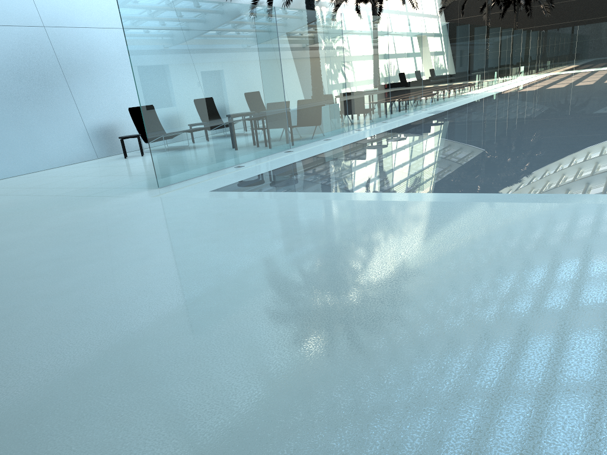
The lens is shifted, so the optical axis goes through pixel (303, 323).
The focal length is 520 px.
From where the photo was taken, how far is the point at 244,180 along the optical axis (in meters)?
8.21

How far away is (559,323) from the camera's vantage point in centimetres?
269

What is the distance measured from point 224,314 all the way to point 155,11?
653 centimetres

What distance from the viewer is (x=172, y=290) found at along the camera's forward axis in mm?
3792

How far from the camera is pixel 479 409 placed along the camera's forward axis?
2.10 metres

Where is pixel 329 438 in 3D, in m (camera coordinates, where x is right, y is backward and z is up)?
(0.10, -2.03, -0.45)

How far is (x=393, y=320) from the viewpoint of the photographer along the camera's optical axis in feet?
9.61

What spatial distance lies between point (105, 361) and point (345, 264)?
6.14ft

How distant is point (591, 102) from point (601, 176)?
10169 millimetres

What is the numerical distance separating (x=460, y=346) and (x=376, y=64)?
13.6m

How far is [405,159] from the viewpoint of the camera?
847 centimetres

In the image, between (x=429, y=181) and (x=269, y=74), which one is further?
(x=269, y=74)

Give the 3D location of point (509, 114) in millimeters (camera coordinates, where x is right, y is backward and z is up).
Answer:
(5327, -13365, 5423)

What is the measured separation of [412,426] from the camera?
2.04m

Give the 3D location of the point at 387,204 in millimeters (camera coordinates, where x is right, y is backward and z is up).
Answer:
(898, -5496, 1265)

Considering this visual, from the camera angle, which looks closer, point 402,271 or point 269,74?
point 402,271

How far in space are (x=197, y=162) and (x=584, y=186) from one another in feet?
19.5

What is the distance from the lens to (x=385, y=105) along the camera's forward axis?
49.0 ft

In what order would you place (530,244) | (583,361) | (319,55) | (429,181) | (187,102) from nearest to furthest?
(583,361) < (530,244) < (429,181) < (187,102) < (319,55)

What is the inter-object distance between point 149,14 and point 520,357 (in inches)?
302

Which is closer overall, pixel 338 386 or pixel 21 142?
pixel 338 386

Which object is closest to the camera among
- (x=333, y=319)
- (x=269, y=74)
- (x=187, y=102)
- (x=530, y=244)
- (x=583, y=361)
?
(x=583, y=361)

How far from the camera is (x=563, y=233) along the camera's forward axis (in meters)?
4.00
